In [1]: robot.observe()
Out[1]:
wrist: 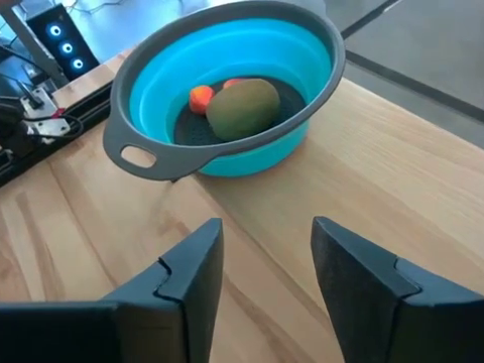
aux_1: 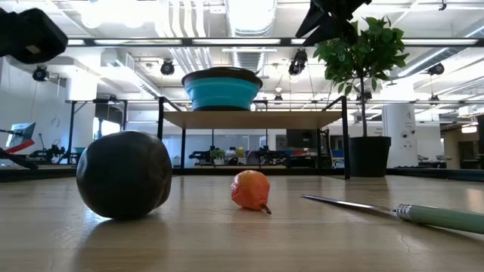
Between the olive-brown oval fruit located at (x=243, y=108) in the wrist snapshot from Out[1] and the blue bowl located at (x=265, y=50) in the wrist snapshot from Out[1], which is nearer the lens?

Between the blue bowl located at (x=265, y=50) in the wrist snapshot from Out[1] and the olive-brown oval fruit located at (x=243, y=108) in the wrist snapshot from Out[1], the lens is nearest to the olive-brown oval fruit.

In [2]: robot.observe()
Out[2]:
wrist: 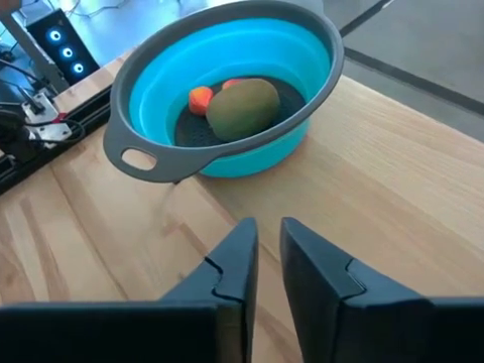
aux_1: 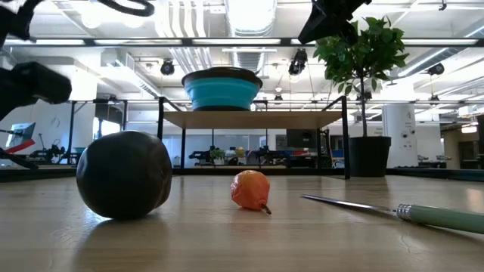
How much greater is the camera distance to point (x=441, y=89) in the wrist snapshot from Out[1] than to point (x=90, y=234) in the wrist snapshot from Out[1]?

The difference in camera distance, point (x=441, y=89) in the wrist snapshot from Out[1] minus point (x=90, y=234) in the wrist snapshot from Out[1], is 117.7 centimetres.

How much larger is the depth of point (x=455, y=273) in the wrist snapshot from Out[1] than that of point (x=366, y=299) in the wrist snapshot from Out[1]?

With point (x=366, y=299) in the wrist snapshot from Out[1] set to zero depth, point (x=455, y=273) in the wrist snapshot from Out[1] sits at 15.4 centimetres.

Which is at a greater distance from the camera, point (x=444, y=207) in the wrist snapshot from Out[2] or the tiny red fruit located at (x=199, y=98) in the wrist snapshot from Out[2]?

Measured from the camera, the farther of point (x=444, y=207) in the wrist snapshot from Out[2] and the tiny red fruit located at (x=199, y=98) in the wrist snapshot from Out[2] is the tiny red fruit located at (x=199, y=98) in the wrist snapshot from Out[2].

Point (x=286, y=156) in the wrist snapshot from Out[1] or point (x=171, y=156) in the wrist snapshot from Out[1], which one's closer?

Between point (x=171, y=156) in the wrist snapshot from Out[1] and point (x=286, y=156) in the wrist snapshot from Out[1], the one that comes first in depth is point (x=171, y=156) in the wrist snapshot from Out[1].

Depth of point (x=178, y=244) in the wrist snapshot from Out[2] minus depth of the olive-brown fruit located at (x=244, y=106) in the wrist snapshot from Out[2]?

Depth-wise, point (x=178, y=244) in the wrist snapshot from Out[2] exceeds the olive-brown fruit located at (x=244, y=106) in the wrist snapshot from Out[2] by 16.4 centimetres.

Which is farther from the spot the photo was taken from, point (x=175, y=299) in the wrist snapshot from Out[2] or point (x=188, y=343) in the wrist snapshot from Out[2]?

Between point (x=175, y=299) in the wrist snapshot from Out[2] and point (x=188, y=343) in the wrist snapshot from Out[2], the greater distance from the camera belongs to point (x=175, y=299) in the wrist snapshot from Out[2].

